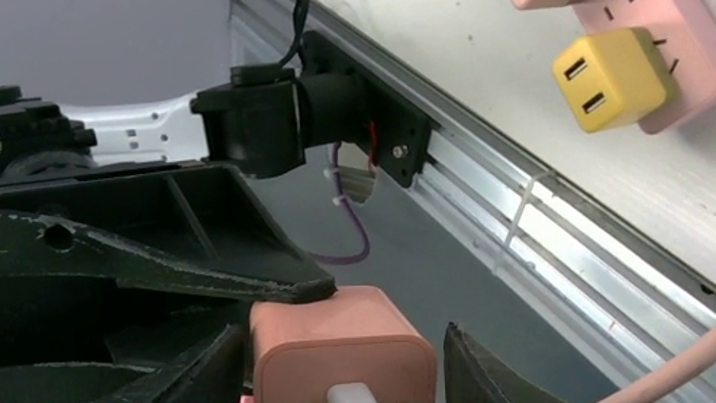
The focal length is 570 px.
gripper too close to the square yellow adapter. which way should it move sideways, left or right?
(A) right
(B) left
(B)
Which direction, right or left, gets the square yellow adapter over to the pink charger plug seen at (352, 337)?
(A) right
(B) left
(B)
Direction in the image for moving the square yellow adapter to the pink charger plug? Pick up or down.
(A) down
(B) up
(A)
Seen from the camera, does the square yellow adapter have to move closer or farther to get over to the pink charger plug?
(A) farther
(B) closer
(B)
